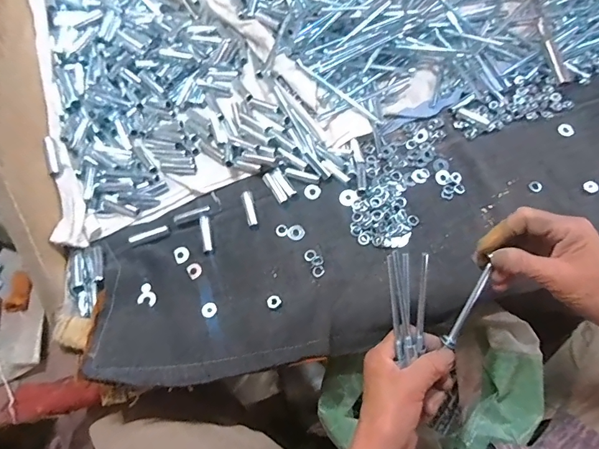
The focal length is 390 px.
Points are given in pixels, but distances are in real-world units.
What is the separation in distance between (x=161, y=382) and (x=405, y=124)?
0.412 meters

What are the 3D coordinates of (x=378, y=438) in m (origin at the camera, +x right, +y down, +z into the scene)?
(0.064, 0.173, 0.314)

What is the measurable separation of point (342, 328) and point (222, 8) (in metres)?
0.488

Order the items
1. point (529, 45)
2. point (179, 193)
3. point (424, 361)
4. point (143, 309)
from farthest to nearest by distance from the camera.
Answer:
point (529, 45)
point (179, 193)
point (143, 309)
point (424, 361)

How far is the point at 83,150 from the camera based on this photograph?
20.10 inches

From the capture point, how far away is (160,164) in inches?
20.06

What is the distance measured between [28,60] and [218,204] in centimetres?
28.3

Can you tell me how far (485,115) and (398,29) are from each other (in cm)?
16.7

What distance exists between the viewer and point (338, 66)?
1.778ft

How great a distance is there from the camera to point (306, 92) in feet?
1.724

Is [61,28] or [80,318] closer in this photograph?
[80,318]

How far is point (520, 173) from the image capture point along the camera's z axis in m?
0.474

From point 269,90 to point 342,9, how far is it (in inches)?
6.14

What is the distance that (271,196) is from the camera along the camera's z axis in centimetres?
47.7

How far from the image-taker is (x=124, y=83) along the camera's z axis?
0.554 metres

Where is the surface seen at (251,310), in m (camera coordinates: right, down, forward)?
(-0.050, 0.092, 0.426)

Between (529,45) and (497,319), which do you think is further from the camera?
(529,45)

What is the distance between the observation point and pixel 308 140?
50.0 cm

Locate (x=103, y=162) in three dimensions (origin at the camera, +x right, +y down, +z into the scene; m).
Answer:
(-0.235, -0.075, 0.490)

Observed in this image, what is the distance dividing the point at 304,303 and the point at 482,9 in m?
0.520

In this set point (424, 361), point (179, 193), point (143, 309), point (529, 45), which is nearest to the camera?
point (424, 361)

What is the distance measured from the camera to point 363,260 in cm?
44.1

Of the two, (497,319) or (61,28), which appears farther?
(61,28)
